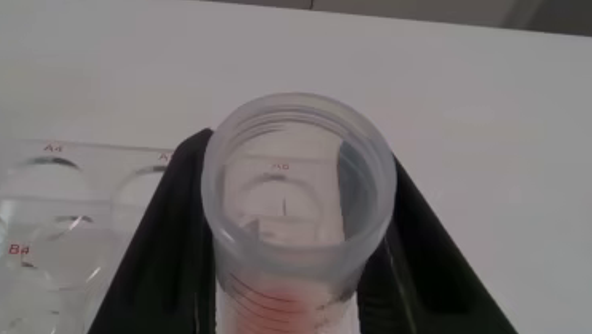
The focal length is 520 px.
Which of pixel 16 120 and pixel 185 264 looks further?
pixel 16 120

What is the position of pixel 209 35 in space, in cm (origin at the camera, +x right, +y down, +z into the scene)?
(-5.0, -7.5, 29.3)

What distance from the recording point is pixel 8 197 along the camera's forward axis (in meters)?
0.144

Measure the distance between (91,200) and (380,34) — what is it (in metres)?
0.218

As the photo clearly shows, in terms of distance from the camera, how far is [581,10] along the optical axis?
104.5cm

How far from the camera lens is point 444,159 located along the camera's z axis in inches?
10.41

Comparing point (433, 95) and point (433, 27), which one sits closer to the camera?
point (433, 95)

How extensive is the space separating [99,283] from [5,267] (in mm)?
27

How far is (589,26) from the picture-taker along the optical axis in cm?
105.4

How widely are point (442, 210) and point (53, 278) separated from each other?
174 millimetres

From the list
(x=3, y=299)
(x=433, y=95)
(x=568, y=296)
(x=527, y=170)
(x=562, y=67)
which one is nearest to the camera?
(x=3, y=299)

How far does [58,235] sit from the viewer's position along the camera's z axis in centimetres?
14.2

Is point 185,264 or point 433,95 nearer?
point 185,264

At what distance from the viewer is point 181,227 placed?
0.298 ft

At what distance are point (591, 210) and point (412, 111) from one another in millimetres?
93

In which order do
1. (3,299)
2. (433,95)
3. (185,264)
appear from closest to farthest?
(185,264) → (3,299) → (433,95)

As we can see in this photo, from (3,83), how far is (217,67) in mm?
113

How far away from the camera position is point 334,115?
98 mm

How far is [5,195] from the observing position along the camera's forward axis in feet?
0.473

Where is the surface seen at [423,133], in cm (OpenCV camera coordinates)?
(6.4, -1.7, 27.3)

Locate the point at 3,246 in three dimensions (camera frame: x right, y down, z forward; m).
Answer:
(-0.083, 0.023, 0.137)

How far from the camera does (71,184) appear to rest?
150 mm

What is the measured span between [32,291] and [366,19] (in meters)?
0.252
